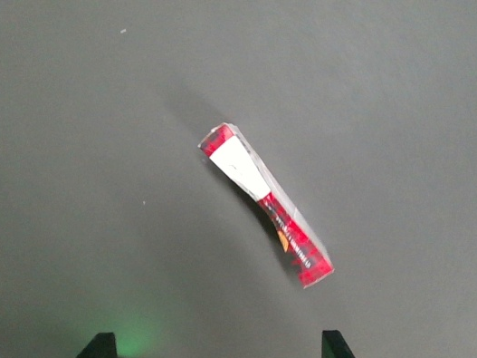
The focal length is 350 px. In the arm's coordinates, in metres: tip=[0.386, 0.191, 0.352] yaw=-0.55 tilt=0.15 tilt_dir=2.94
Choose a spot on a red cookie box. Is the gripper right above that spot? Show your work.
Red cookie box: at (267, 204)
Where the gripper would land: (265, 206)
Offset right in the image ≈ 0.009 m
Offset up in the image ≈ 0.021 m
Image right, in the arm's axes = (cos(yaw), sin(yaw)) = (cos(-0.55), sin(-0.55)) = (0.853, -0.523)
Image up, in the arm's axes = (-sin(yaw), cos(yaw)) = (0.523, 0.853)
Move = offset right × image right + offset up × image up = 0.009 × (0.853, -0.523) + 0.021 × (0.523, 0.853) = (0.019, 0.013) m
New position = tip + move = (0.386, 0.191) + (0.019, 0.013) = (0.405, 0.204) m
Distance to move = √(0.019² + 0.013²) = 0.023 m
Lined up (within 0.02 m)? 0.023 ≥ 0.02, so no
